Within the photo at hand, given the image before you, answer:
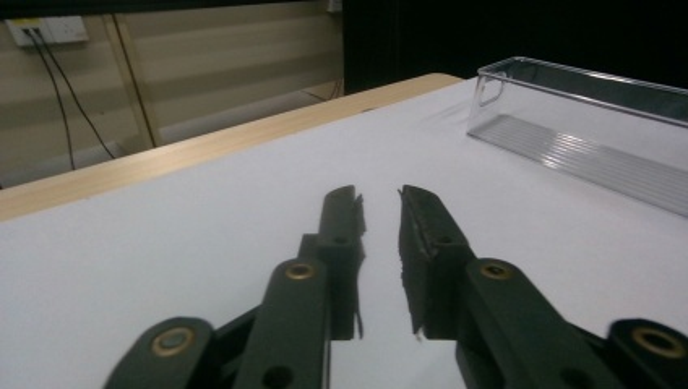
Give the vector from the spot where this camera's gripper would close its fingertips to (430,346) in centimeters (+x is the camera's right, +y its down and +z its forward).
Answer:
(3.7, 7.4, 7.5)

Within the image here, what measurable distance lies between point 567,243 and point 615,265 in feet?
0.103

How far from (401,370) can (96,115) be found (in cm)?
139.6

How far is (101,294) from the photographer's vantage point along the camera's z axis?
0.689ft

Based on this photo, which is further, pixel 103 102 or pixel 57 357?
pixel 103 102

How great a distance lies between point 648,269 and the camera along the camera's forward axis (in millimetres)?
239

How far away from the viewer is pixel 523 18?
0.978 metres

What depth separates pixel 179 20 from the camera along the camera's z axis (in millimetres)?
1248

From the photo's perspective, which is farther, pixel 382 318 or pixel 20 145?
pixel 20 145

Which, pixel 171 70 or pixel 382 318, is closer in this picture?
pixel 382 318

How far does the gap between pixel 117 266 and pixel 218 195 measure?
0.092m

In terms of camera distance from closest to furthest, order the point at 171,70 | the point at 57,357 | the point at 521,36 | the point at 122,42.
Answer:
the point at 57,357 < the point at 521,36 < the point at 122,42 < the point at 171,70

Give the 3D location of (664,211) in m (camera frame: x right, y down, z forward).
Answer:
(0.270, 0.014, 0.295)

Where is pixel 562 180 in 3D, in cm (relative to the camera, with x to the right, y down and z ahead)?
(20.6, -1.3, 33.1)

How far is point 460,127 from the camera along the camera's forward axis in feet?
1.379

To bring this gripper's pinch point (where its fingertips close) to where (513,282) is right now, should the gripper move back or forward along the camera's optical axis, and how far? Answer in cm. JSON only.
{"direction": "back", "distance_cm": 4.5}

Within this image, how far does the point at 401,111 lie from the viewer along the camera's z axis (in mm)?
459

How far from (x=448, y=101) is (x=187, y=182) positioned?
1.178ft

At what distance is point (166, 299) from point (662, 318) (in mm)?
295

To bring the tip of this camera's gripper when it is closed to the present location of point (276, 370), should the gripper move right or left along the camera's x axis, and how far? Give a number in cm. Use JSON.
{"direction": "left", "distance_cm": 2.0}

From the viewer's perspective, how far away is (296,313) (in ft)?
0.205

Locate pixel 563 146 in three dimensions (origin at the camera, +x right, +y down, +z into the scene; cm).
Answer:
(20.9, -4.6, 33.4)

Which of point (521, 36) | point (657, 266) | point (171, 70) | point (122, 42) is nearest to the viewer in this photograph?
point (657, 266)

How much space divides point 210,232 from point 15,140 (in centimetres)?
124.6

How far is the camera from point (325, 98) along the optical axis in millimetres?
1757

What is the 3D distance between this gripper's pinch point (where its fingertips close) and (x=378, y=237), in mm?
149

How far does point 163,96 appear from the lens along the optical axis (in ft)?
4.372
